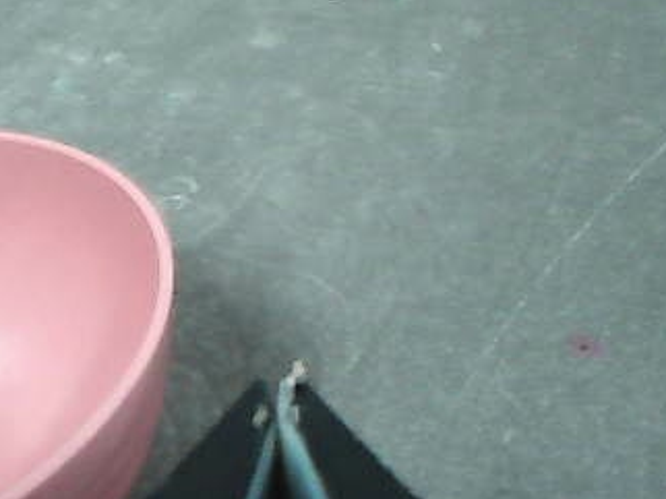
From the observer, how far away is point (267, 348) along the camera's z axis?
298 millimetres

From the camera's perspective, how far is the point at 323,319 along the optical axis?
1.008 feet

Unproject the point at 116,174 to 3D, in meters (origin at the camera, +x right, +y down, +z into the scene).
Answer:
(-0.057, -0.020, 0.242)

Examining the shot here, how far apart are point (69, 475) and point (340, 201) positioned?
20.0 centimetres

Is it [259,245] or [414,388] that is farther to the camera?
[259,245]

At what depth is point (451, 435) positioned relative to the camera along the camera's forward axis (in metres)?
0.270

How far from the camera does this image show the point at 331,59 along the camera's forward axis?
44.8 centimetres

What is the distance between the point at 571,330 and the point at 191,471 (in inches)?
8.67

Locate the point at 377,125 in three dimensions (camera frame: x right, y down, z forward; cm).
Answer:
(1.9, -5.3, 39.9)

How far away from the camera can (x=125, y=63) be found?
0.450m

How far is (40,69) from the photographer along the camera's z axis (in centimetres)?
44.7

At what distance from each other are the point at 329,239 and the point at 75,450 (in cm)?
17.9

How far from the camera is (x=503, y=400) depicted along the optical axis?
28.0cm

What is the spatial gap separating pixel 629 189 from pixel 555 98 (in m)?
0.070

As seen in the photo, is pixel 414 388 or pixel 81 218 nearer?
pixel 81 218

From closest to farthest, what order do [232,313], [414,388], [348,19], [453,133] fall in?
[414,388], [232,313], [453,133], [348,19]

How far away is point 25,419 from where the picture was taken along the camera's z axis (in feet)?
0.878

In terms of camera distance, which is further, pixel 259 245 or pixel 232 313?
pixel 259 245

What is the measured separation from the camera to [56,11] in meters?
0.498

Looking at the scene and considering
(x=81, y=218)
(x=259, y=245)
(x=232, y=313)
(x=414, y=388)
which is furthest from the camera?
(x=259, y=245)

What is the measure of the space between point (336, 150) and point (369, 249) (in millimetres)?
67

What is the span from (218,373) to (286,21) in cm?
24.7

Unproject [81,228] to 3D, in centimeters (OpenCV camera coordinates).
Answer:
(-7.0, -0.6, 25.7)
